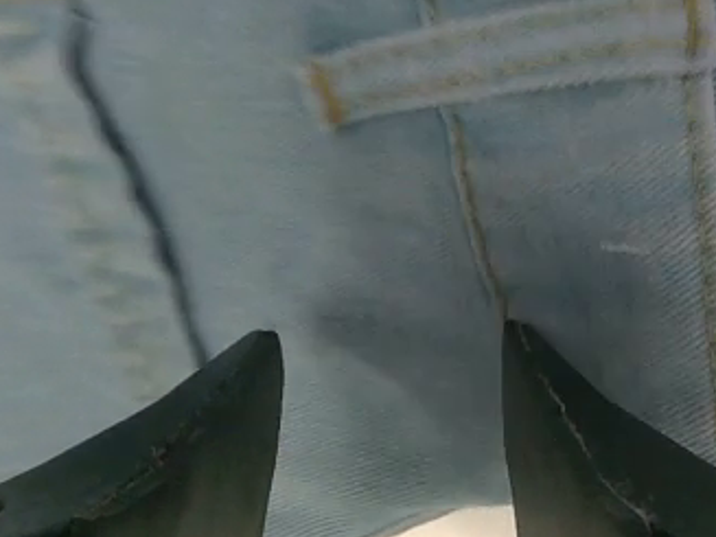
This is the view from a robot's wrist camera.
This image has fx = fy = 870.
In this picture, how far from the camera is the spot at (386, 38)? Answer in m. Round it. 0.14 m
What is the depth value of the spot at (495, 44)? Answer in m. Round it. 0.13 m
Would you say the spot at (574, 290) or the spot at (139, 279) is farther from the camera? The spot at (139, 279)
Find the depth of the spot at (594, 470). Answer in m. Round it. 0.08 m
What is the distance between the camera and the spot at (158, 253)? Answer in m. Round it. 0.17 m
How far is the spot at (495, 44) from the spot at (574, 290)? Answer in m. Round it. 0.05 m
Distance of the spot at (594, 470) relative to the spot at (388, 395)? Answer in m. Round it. 0.09 m
